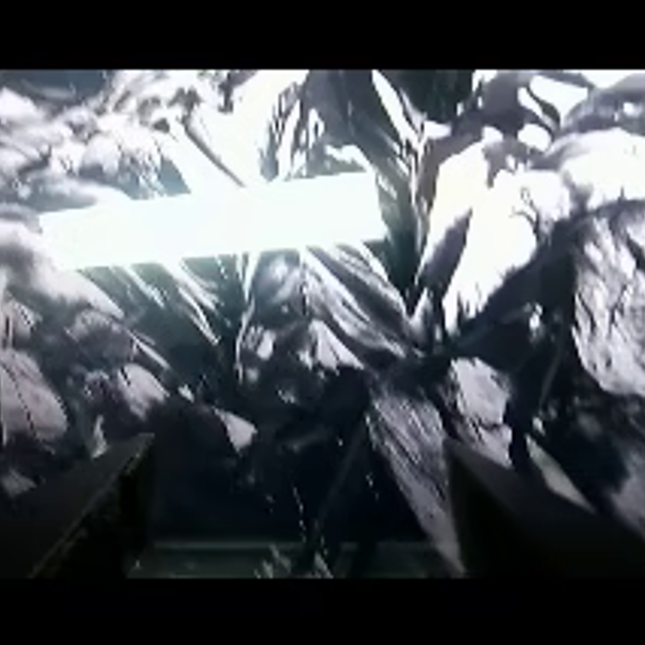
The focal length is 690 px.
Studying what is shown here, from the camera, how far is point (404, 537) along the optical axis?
364 millimetres

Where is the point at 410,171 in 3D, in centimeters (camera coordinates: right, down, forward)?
(3.6, -6.3, 29.6)

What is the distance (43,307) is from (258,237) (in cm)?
13.7

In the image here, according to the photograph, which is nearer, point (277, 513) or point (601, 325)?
point (601, 325)

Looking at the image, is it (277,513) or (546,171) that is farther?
(277,513)

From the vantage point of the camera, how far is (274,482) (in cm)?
37.6

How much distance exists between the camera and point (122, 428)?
0.39 m

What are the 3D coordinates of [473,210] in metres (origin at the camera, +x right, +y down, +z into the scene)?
(0.063, -0.046, 0.296)

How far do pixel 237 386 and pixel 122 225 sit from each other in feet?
0.33

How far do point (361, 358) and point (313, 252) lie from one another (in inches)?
2.22

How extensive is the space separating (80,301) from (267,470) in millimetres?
137

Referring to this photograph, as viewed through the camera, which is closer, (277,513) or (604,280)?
(604,280)

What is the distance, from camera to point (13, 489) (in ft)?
1.42

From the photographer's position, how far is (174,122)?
0.32 metres

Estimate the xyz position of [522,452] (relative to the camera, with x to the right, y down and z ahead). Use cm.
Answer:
(9.3, 6.1, 32.8)

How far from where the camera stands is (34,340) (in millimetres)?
386

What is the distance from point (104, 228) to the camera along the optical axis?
0.35m

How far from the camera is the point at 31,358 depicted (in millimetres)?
392

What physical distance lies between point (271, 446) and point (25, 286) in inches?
6.31

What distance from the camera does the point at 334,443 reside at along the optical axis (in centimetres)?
35.7

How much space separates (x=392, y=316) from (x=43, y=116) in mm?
191
